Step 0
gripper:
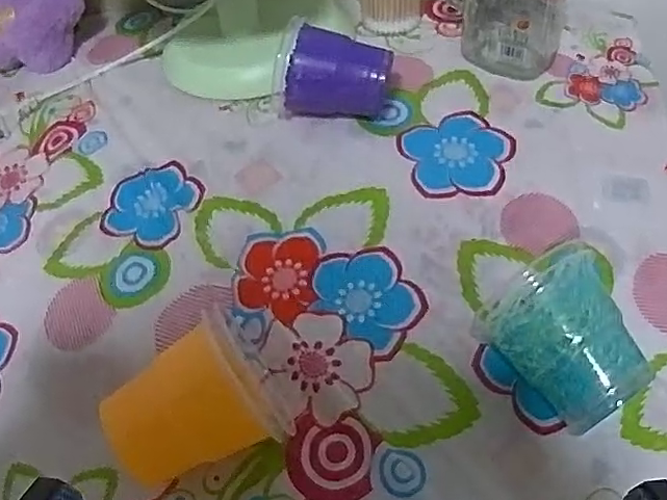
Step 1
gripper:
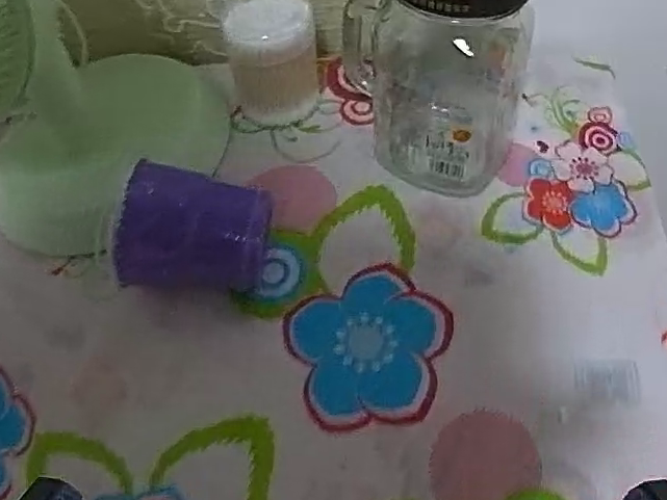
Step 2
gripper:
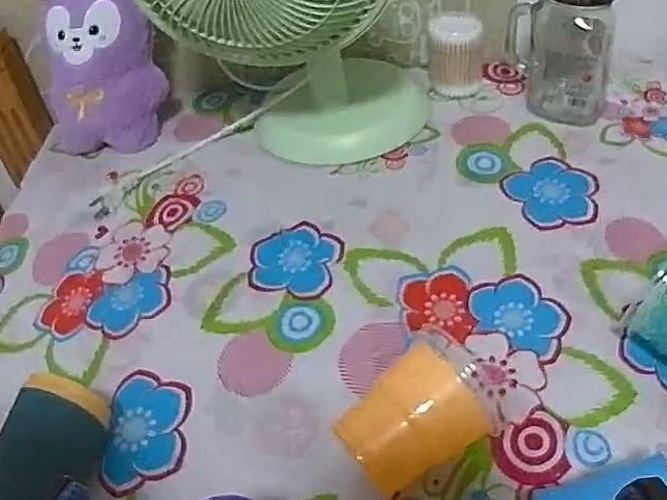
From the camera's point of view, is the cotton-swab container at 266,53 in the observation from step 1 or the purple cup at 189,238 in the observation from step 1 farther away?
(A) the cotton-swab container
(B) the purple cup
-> (A) the cotton-swab container
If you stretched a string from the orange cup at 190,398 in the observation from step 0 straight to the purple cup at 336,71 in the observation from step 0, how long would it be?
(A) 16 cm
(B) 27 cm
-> (B) 27 cm
